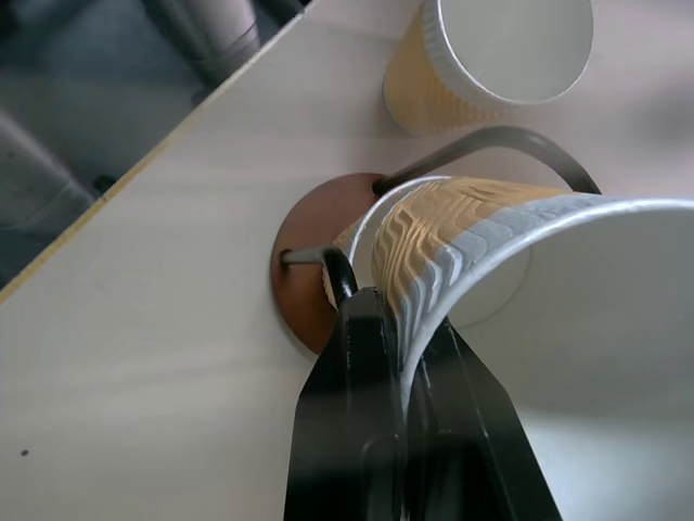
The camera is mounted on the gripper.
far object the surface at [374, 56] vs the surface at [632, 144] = surface at [632, 144]
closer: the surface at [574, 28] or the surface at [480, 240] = surface at [480, 240]
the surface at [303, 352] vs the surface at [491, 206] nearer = surface at [491, 206]
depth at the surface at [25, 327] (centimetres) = 20.7
